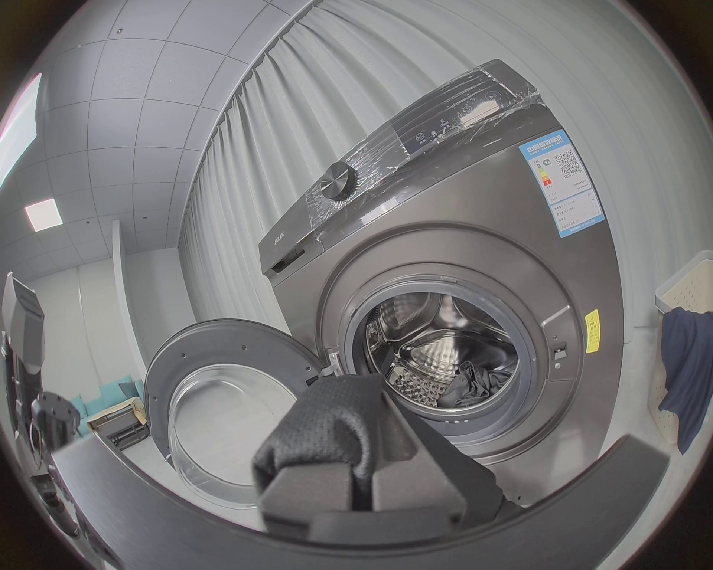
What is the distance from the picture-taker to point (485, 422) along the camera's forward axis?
0.252 m

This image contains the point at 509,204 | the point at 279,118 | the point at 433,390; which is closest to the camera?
the point at 509,204

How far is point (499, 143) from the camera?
0.501 ft

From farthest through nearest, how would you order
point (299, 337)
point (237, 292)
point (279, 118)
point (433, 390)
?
1. point (237, 292)
2. point (279, 118)
3. point (433, 390)
4. point (299, 337)

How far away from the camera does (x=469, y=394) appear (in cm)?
36.7

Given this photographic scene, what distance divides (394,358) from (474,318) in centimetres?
30.7

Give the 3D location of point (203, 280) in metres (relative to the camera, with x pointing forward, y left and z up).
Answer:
(2.235, 2.129, 0.053)

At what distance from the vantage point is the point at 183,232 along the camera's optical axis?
2685 millimetres

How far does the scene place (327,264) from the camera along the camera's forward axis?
329 mm

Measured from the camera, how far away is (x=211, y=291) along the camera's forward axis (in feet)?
6.897

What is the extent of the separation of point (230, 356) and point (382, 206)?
1.206 ft

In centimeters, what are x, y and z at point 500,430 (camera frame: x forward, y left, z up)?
(21.5, -22.8, -23.4)

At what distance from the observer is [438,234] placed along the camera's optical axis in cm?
22.6

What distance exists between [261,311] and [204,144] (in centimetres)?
222.3

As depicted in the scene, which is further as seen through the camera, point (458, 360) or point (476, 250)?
point (458, 360)

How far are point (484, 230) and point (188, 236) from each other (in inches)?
147.26

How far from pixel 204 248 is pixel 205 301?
818 mm

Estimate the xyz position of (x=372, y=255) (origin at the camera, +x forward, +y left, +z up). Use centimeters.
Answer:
(28.6, -2.3, 4.3)

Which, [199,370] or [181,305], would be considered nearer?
[199,370]

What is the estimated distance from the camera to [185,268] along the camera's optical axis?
2921mm

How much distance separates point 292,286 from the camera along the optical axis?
1.312ft

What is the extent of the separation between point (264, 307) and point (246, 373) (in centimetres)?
118.4

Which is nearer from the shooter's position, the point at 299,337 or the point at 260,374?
the point at 260,374
